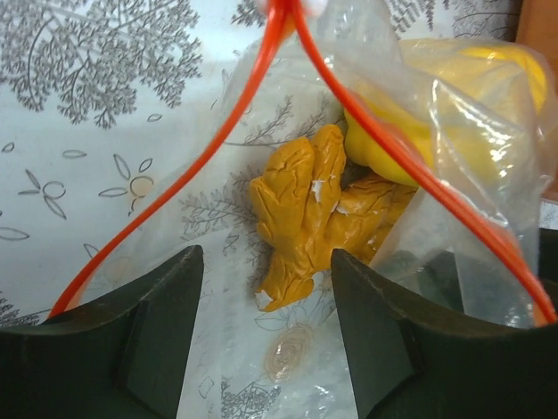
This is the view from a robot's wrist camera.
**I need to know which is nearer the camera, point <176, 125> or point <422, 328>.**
point <422, 328>

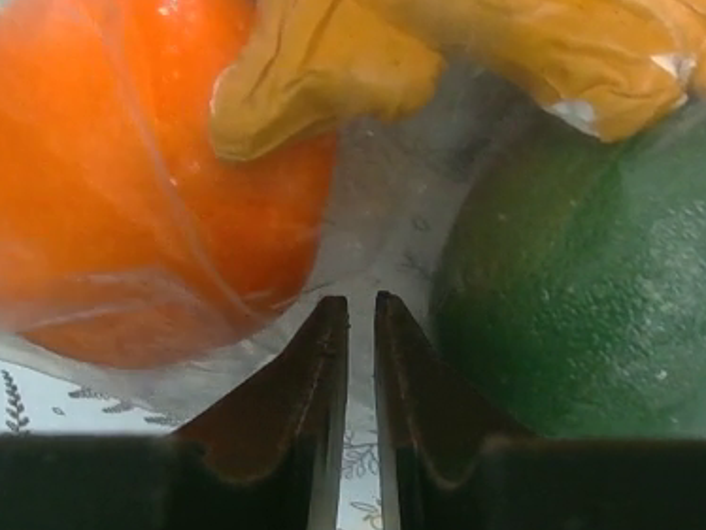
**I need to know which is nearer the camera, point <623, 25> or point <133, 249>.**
point <623, 25>

